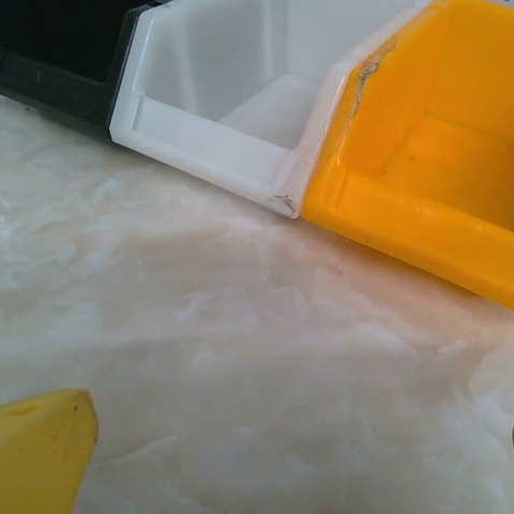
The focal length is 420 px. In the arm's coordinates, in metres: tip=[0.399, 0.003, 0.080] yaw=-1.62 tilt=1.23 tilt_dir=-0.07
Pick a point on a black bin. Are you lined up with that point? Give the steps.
Black bin: pixel (67, 45)
Going straight down, the gripper lands at: (293, 500)
Error right in the image ≈ -0.170 m
Error up in the image ≈ 0.272 m
Image right, in the arm's axes = (cos(yaw), sin(yaw)) = (cos(-1.62), sin(-1.62)) = (-0.049, -0.999)
Image up, in the arm's axes = (-sin(yaw), cos(yaw)) = (0.999, -0.049)
Move = error right · image right + error up · image up = -0.170 · (-0.049, -0.999) + 0.272 · (0.999, -0.049) = (0.280, 0.157) m
New position = tip + move = (0.399, 0.003) + (0.280, 0.157) = (0.679, 0.160) m
Length of the move = √(0.280² + 0.157²) = 0.321 m
Lined up (within 0.02 m)? 0.321 ≥ 0.02, so no
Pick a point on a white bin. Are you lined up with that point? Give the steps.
White bin: pixel (231, 88)
Going straight down, the gripper lands at: (293, 500)
Error right in the image ≈ -0.051 m
Error up in the image ≈ 0.253 m
Image right, in the arm's axes = (cos(yaw), sin(yaw)) = (cos(-1.62), sin(-1.62)) = (-0.049, -0.999)
Image up, in the arm's axes = (-sin(yaw), cos(yaw)) = (0.999, -0.049)
Move = error right · image right + error up · image up = -0.051 · (-0.049, -0.999) + 0.253 · (0.999, -0.049) = (0.255, 0.039) m
New position = tip + move = (0.399, 0.003) + (0.255, 0.039) = (0.654, 0.042) m
Length of the move = √(0.255² + 0.039²) = 0.258 m
Lined up (within 0.02 m)? 0.258 ≥ 0.02, so no
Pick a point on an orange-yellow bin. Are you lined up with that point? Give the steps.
Orange-yellow bin: pixel (486, 160)
Going straight down, the gripper lands at: (293, 500)
Error right in the image ≈ 0.122 m
Error up in the image ≈ 0.202 m
Image right, in the arm's axes = (cos(yaw), sin(yaw)) = (cos(-1.62), sin(-1.62)) = (-0.049, -0.999)
Image up, in the arm's axes = (-sin(yaw), cos(yaw)) = (0.999, -0.049)
Move = error right · image right + error up · image up = 0.122 · (-0.049, -0.999) + 0.202 · (0.999, -0.049) = (0.196, -0.132) m
New position = tip + move = (0.399, 0.003) + (0.196, -0.132) = (0.595, -0.129) m
Length of the move = √(0.196² + (-0.132)²) = 0.236 m
Lined up (within 0.02 m)? 0.236 ≥ 0.02, so no
